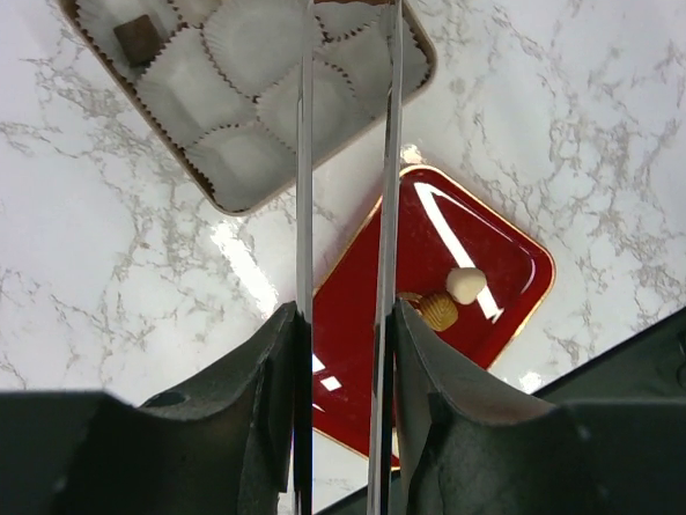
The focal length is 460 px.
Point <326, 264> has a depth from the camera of 15.1 inches.
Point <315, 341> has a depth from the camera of 15.5 inches.
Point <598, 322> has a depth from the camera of 16.3 inches.
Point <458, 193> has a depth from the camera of 14.4 inches.
